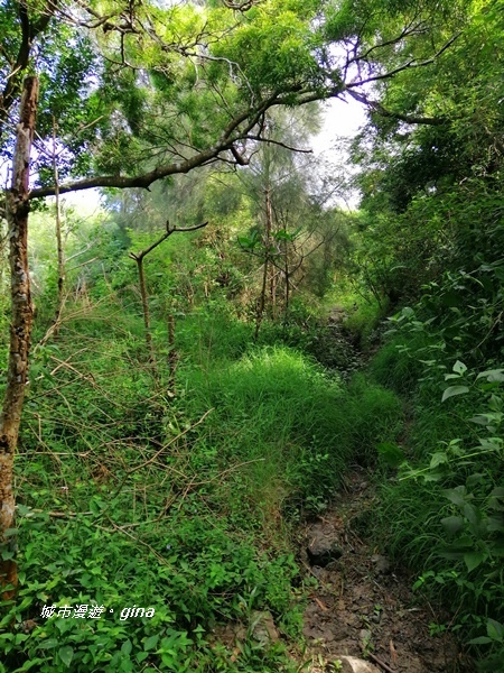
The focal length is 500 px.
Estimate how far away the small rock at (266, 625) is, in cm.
225.0
